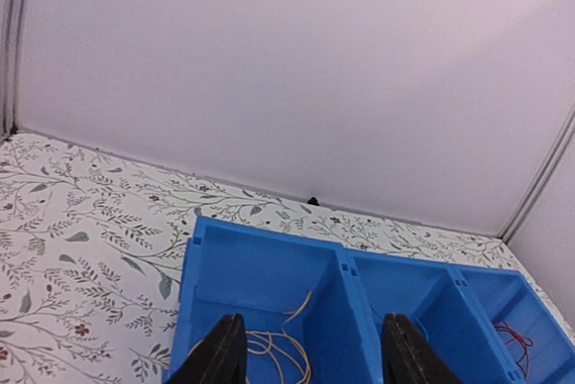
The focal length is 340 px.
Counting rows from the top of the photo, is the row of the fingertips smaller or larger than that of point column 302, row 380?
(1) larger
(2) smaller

(2)

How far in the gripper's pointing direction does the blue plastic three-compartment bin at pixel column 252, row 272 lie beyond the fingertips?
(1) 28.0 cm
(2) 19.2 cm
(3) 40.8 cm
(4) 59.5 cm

(2)

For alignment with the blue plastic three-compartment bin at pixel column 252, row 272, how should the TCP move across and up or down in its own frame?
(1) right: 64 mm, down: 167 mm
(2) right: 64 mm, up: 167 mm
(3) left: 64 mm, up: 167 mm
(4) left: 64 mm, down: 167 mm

(4)

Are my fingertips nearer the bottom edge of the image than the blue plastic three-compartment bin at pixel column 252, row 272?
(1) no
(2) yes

(2)

